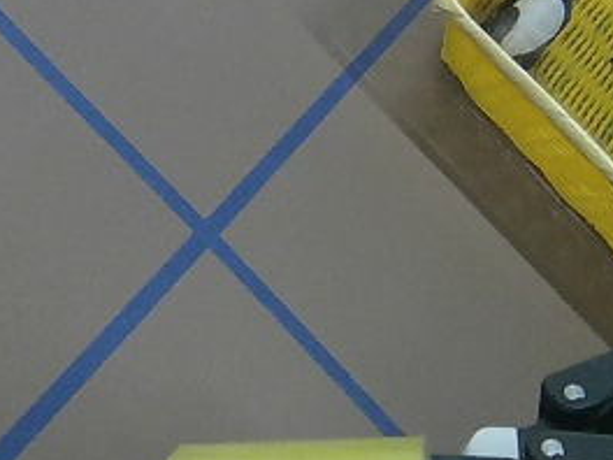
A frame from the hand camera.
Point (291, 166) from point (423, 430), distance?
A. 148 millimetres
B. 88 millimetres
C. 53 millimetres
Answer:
A.
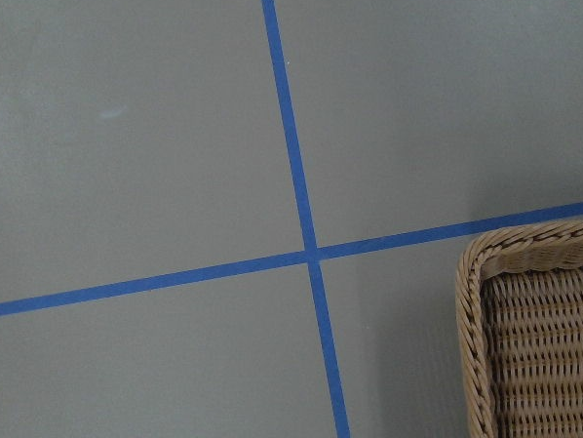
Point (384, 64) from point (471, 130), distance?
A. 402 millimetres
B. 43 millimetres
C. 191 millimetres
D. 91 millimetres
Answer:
D.
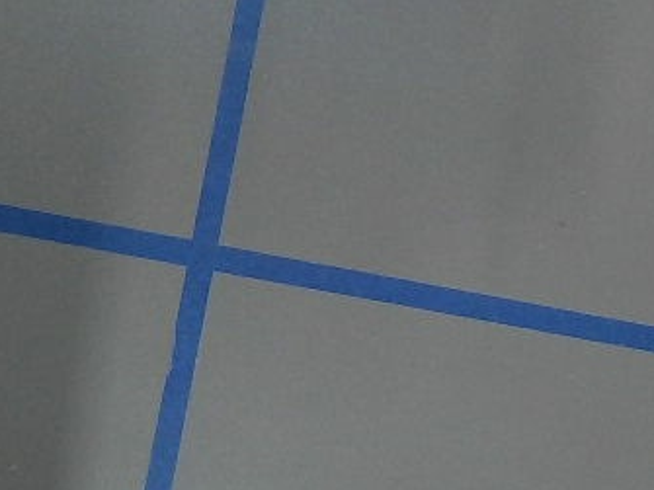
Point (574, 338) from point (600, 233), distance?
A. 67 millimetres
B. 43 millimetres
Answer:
B.
